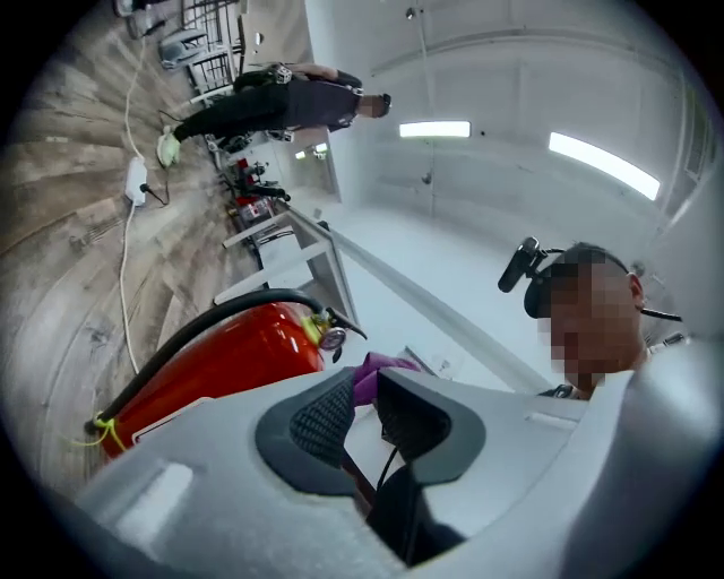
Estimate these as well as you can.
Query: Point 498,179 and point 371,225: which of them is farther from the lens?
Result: point 371,225
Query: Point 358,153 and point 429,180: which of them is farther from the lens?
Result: point 358,153
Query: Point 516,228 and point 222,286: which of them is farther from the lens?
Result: point 516,228
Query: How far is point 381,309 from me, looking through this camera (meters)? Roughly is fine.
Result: 1.7 metres
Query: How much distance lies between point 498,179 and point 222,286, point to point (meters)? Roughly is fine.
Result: 3.2 metres
